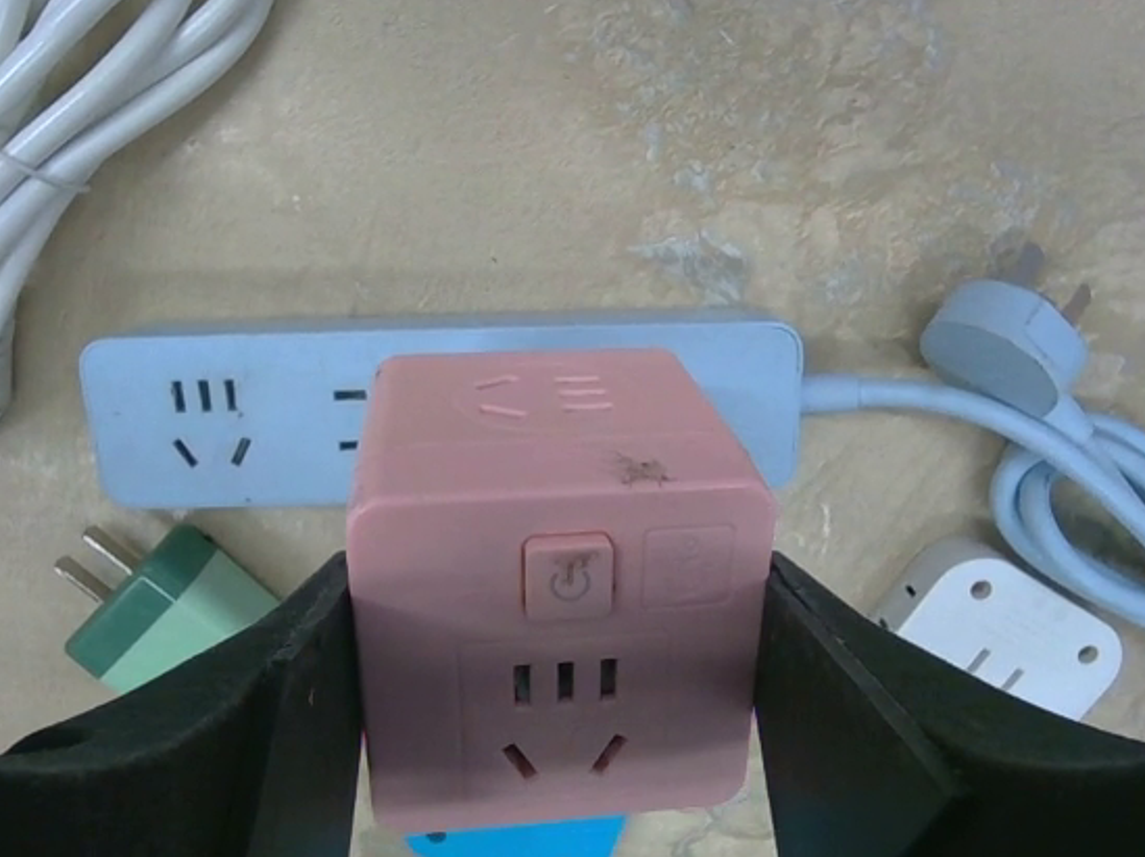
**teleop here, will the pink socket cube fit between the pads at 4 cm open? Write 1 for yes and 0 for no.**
0

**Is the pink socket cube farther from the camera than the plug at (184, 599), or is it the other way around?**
the plug

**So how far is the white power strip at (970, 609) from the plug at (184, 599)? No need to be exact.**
21 cm

